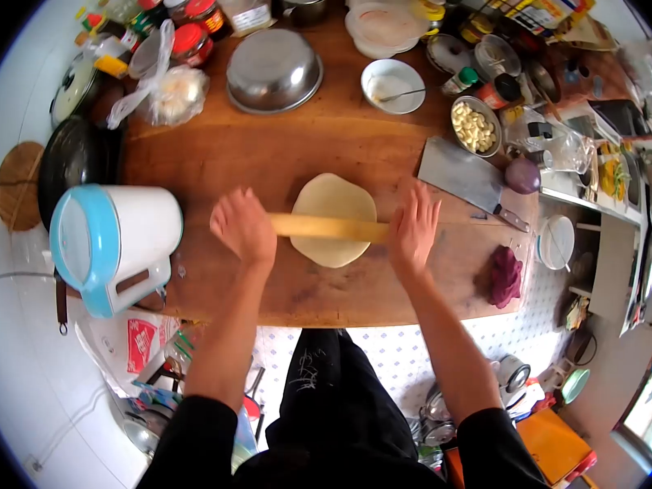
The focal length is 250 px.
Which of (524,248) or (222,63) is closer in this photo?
(222,63)

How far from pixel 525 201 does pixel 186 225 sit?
82.1 cm

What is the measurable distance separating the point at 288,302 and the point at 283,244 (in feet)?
0.40

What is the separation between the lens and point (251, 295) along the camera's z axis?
1.139ft

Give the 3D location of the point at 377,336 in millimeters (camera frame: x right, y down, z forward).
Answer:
(277, 496, 1276)

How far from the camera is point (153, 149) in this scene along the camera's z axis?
1.486ft

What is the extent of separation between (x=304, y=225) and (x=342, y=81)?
0.32 metres

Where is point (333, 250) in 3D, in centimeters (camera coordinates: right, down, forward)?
(1.5, 1.2, 48.6)

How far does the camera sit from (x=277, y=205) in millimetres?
480

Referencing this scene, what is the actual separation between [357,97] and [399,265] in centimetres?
34.8

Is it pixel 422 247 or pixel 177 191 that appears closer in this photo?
pixel 422 247

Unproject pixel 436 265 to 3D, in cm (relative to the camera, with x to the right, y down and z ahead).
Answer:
(24.3, 4.5, 51.6)

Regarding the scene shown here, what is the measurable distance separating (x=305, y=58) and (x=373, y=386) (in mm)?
771

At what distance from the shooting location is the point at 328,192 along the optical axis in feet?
1.50

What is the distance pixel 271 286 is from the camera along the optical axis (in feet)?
1.65

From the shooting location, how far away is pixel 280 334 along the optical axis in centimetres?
126.2

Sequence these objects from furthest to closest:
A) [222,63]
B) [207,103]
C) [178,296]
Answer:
[178,296], [207,103], [222,63]

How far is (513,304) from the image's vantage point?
1.768ft

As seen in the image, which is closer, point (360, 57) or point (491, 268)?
point (360, 57)

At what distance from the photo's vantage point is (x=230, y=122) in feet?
1.48

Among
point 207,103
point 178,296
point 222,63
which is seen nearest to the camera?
point 222,63

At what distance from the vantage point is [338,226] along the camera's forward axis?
0.43 meters

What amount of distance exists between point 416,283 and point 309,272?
218 mm
